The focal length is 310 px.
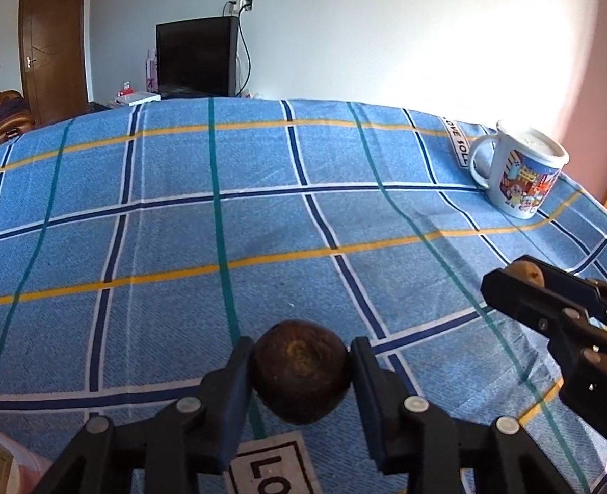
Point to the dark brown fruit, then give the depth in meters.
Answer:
[300, 371], 0.099 meters

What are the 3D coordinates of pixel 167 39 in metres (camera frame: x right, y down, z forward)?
(-0.795, -1.249, 1.423)

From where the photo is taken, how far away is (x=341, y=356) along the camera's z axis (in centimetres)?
10.7

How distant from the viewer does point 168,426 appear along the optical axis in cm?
6.4

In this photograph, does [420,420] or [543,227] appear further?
[543,227]

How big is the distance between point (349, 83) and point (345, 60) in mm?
100

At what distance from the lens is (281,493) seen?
0.097 metres

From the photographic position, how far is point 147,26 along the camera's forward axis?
5.918 feet

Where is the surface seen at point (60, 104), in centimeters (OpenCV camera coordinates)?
(-308.2, -188.3, 276.8)

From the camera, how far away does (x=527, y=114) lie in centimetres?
76.4

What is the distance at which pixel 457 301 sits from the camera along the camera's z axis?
0.191 metres

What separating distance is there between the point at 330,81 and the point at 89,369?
1.340 meters

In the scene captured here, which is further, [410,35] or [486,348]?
[410,35]

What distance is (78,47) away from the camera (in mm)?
2546

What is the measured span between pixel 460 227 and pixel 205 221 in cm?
22.2

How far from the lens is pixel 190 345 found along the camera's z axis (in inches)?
5.79

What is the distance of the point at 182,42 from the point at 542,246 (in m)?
1.837

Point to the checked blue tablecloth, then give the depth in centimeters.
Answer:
(159, 235), 21.0 centimeters

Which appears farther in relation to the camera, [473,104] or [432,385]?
[473,104]
